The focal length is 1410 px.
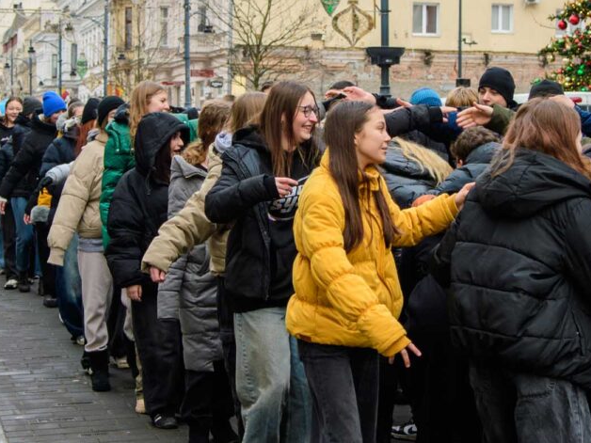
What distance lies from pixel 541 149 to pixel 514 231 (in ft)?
1.00

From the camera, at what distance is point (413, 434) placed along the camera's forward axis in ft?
27.3

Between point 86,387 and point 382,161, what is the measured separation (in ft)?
15.1

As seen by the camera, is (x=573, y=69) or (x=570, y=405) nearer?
(x=570, y=405)

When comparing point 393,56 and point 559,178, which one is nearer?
point 559,178

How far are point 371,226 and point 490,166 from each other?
58 centimetres

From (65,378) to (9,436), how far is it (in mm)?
1905

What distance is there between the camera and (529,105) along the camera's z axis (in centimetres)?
482

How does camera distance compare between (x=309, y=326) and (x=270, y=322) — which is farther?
(x=270, y=322)

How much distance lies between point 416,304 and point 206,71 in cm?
4895

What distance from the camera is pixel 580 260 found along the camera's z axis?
4.69m

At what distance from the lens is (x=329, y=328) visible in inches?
205

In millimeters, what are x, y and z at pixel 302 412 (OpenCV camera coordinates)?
(34, 869, 6502)

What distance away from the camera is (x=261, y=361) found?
20.6 feet

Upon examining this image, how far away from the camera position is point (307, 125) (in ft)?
20.5

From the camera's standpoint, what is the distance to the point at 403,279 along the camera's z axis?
22.8ft

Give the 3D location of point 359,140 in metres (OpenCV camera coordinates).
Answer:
(0.23, -0.30, 5.20)

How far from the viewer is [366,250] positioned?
5.27 m

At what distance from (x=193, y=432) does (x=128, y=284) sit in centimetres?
103

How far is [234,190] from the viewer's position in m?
6.05

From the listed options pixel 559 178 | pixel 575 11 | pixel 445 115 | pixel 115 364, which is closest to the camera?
pixel 559 178

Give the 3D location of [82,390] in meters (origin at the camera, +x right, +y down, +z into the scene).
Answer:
(-1.41, 1.12, 9.56)

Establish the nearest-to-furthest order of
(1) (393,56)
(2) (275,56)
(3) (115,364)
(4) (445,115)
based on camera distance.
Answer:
1. (4) (445,115)
2. (3) (115,364)
3. (1) (393,56)
4. (2) (275,56)
